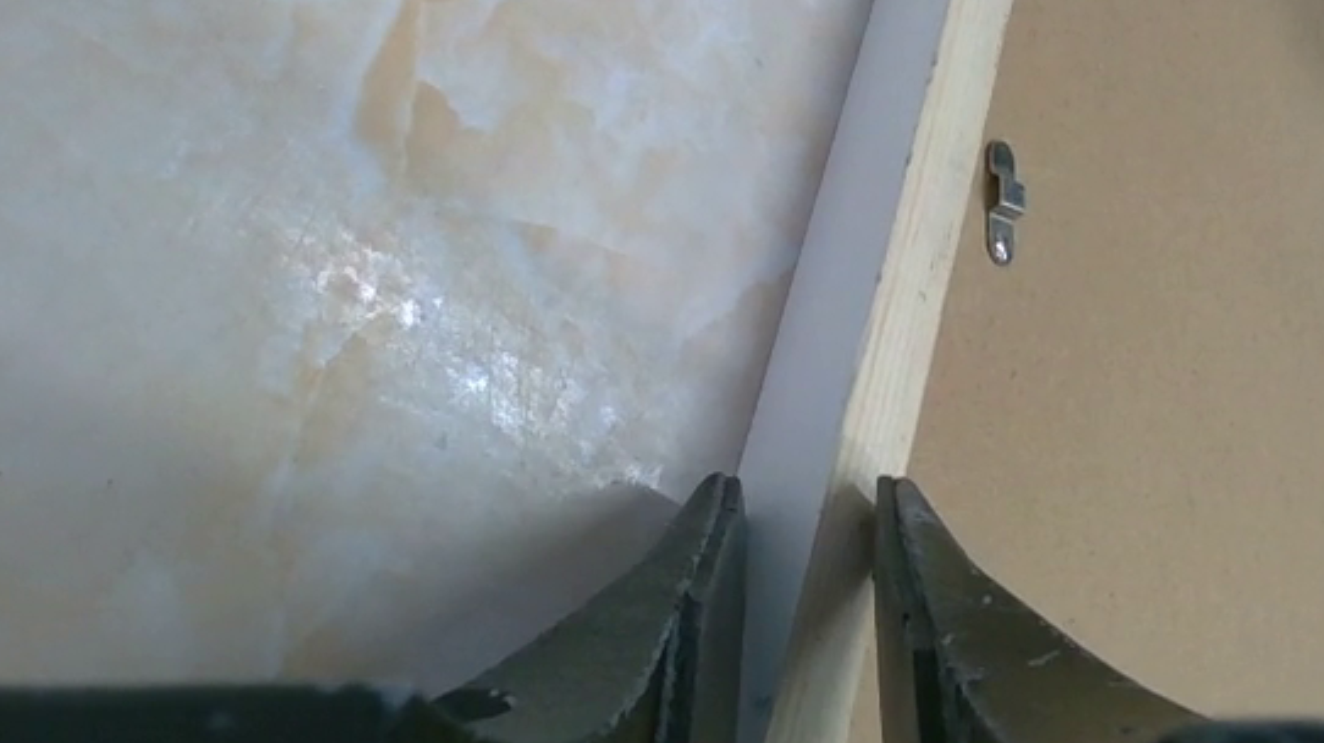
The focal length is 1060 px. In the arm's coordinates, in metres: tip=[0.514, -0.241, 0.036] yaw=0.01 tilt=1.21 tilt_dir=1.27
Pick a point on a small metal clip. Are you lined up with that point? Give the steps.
Small metal clip: pixel (1010, 196)
Spot straight below the gripper: (808, 505)
Offset right in the image ≈ 0.050 m
Offset up in the image ≈ 0.061 m
Image right, in the arm's axes = (cos(yaw), sin(yaw)) = (cos(0.01), sin(0.01)) = (1.000, 0.010)
Image up, in the arm's axes = (-sin(yaw), cos(yaw)) = (-0.010, 1.000)
Move = offset right × image right + offset up × image up = 0.050 × (1.000, 0.010) + 0.061 × (-0.010, 1.000) = (0.049, 0.061) m
New position = tip + move = (0.514, -0.241) + (0.049, 0.061) = (0.563, -0.180) m
Distance to move = √(0.049² + 0.061²) = 0.078 m
Lined up (within 0.02 m)? 0.078 ≥ 0.02, so no
